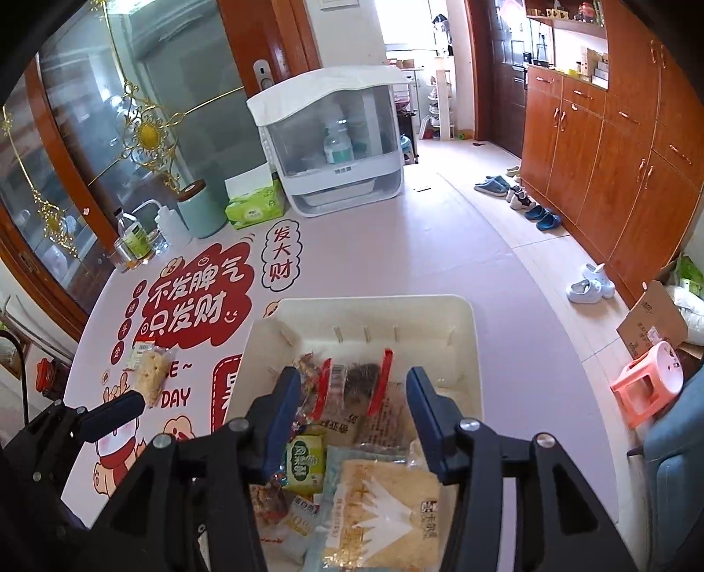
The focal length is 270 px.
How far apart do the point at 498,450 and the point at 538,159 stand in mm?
2109

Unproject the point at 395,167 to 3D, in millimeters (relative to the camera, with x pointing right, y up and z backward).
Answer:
(86, 271, -487)

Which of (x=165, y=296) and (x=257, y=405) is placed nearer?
(x=257, y=405)

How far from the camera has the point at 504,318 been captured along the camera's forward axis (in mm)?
333

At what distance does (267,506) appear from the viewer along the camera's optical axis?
210 millimetres

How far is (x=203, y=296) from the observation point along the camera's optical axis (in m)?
0.477

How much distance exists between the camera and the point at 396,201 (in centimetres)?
54.7

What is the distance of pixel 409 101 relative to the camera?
2252 mm

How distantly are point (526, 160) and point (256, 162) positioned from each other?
6.312 ft

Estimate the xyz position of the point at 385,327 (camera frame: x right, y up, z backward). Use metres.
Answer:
(0.039, -0.030, -0.323)

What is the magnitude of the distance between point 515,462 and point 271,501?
259 mm

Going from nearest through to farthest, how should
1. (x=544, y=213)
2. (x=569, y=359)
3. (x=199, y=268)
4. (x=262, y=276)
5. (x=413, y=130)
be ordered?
(x=569, y=359), (x=262, y=276), (x=199, y=268), (x=544, y=213), (x=413, y=130)

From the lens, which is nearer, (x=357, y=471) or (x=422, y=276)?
(x=357, y=471)

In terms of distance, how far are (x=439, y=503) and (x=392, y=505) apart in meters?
0.040

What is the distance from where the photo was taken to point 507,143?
2138 millimetres

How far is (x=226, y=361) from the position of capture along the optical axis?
374 mm

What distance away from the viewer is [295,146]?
0.434 m
